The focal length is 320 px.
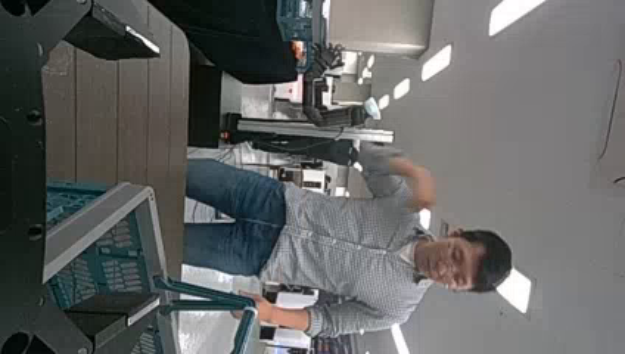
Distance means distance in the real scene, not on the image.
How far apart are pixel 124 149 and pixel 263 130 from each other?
185.9 cm

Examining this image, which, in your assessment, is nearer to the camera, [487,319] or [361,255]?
[361,255]

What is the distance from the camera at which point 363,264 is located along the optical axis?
1.054 m

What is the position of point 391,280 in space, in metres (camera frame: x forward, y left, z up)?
(1.050, -0.252, -0.330)

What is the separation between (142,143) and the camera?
22.44 inches

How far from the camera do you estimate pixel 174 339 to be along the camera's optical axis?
0.415m

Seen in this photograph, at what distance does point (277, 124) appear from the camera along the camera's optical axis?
236.8cm

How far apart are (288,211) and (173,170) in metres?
0.467

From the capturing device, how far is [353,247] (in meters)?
1.059

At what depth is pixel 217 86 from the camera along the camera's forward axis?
2197 millimetres

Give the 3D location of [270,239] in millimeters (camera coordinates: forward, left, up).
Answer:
(1088, 150, -200)

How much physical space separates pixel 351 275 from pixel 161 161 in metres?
0.693

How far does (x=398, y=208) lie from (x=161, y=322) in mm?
847

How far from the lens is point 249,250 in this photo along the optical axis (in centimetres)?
108.7

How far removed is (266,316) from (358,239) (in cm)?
39.3

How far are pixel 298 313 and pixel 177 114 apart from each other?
74.3 cm

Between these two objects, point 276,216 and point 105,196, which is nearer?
point 105,196

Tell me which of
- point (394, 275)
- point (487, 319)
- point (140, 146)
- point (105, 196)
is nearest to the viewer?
point (105, 196)

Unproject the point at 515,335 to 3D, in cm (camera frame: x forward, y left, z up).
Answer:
(249.5, -157.8, -122.0)

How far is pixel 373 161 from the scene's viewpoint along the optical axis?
1129 mm

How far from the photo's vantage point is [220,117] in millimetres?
2229

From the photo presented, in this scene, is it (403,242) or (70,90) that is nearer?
(70,90)

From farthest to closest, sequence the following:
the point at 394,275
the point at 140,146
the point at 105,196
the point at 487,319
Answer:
1. the point at 487,319
2. the point at 394,275
3. the point at 140,146
4. the point at 105,196
